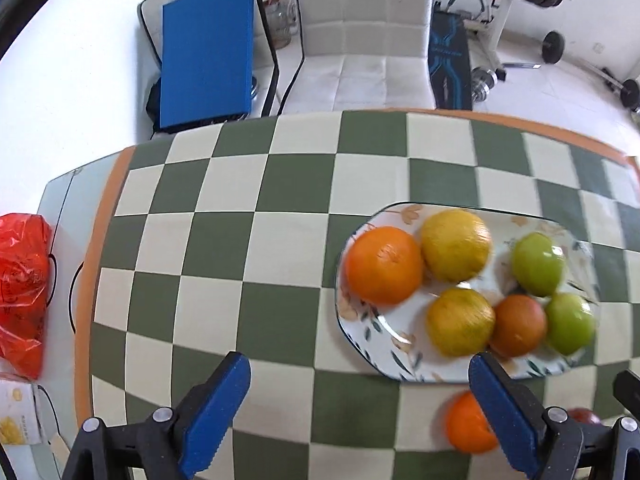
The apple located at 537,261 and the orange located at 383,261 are 13.9 cm apart.
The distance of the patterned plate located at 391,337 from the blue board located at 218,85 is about 78.2 cm.
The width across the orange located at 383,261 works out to 6.1 cm.
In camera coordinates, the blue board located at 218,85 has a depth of 59.8 cm.
